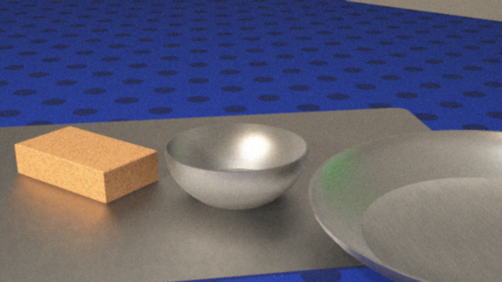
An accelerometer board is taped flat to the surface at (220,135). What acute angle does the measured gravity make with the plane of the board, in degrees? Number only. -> 11
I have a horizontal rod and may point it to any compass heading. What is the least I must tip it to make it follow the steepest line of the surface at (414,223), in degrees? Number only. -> 0
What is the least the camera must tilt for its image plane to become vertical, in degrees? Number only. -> 20
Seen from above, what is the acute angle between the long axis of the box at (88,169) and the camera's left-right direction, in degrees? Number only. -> 37
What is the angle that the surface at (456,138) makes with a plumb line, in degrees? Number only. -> 35
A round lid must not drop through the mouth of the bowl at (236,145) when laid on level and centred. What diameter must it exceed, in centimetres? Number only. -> 9.0
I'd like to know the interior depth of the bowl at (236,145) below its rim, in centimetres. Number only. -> 2.9
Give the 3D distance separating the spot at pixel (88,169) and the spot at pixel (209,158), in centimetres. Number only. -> 8.7
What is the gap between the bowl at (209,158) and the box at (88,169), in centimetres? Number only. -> 1.3
